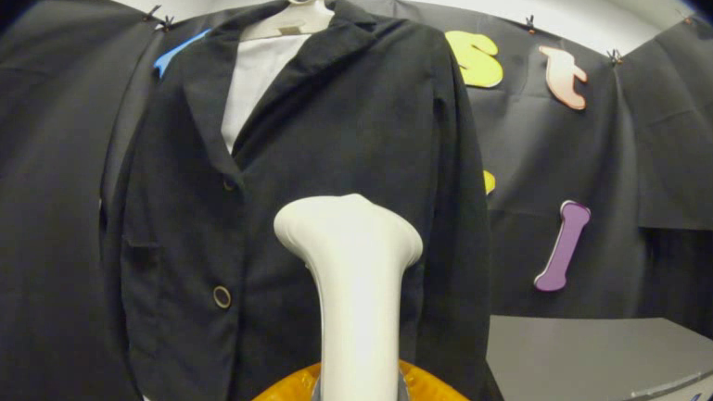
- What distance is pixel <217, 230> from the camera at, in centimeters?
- approximately 26.8 centimeters
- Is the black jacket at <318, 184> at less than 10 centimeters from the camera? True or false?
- false
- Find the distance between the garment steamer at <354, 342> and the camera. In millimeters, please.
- approximately 106 millimeters
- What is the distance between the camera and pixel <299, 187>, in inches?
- approximately 10.7 inches
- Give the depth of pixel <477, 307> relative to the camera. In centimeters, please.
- approximately 25.9 centimeters
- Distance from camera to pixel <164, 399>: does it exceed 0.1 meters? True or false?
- true
